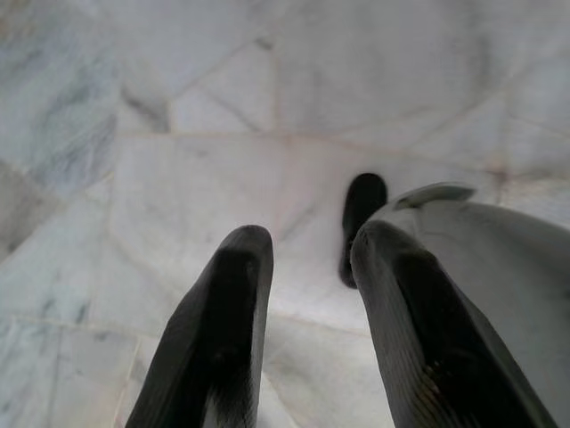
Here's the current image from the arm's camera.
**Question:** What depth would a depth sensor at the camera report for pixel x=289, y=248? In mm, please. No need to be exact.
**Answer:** 665

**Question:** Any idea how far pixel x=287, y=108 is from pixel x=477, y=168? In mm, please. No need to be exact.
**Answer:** 344

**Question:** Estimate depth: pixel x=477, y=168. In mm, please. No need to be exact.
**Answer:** 616

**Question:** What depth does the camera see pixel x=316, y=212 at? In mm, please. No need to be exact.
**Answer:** 653

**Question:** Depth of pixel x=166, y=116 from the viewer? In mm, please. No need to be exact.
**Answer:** 674

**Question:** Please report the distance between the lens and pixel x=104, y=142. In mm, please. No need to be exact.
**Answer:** 690

